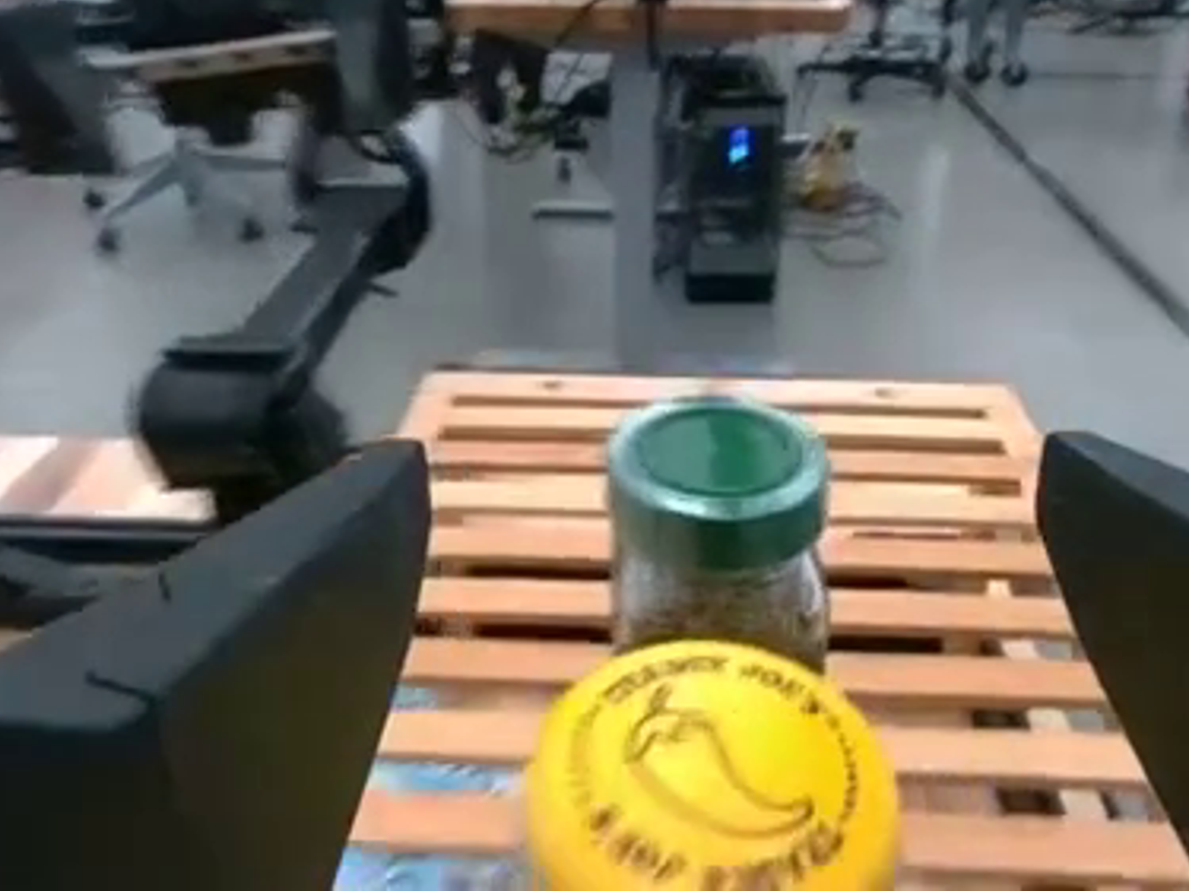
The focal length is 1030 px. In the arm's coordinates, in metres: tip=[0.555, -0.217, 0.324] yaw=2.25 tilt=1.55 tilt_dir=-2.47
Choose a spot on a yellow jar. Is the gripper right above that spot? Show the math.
Yellow jar: at (708, 768)
Spot straight below the gripper: (708, 816)
Gap right in the picture ~ 0.001 m
Gap up in the picture ~ 0.006 m
Picture right, in the arm's axes = (cos(yaw), sin(yaw)) = (cos(2.25), sin(2.25)) = (-0.628, 0.778)
Picture up, in the arm's axes = (-sin(yaw), cos(yaw)) = (-0.778, -0.628)
Move = gap right * picture right + gap up * picture up = 0.001 * (-0.628, 0.778) + 0.006 * (-0.778, -0.628) = (-0.005, -0.003) m
New position = tip + move = (0.555, -0.217) + (-0.005, -0.003) = (0.550, -0.220) m
Length of the move = sqrt((-0.005)**2 + (-0.003)**2) = 0.006 m
Lined up (within 0.02 m)? 0.006 < 0.02, so yes
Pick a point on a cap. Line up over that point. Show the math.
Cap: at (714, 461)
Spot straight below the gripper: (708, 816)
Gap right in the picture ~ 0.006 m
Gap up in the picture ~ 0.081 m
Picture right, in the arm's axes = (cos(yaw), sin(yaw)) = (cos(2.25), sin(2.25)) = (-0.628, 0.778)
Picture up, in the arm's axes = (-sin(yaw), cos(yaw)) = (-0.778, -0.628)
Move = gap right * picture right + gap up * picture up = 0.006 * (-0.628, 0.778) + 0.081 * (-0.778, -0.628) = (-0.067, -0.046) m
New position = tip + move = (0.555, -0.217) + (-0.067, -0.046) = (0.488, -0.263) m
Length of the move = sqrt((-0.067)**2 + (-0.046)**2) = 0.081 m
Already lined up (within 0.02 m)? 0.081 >= 0.02, so no
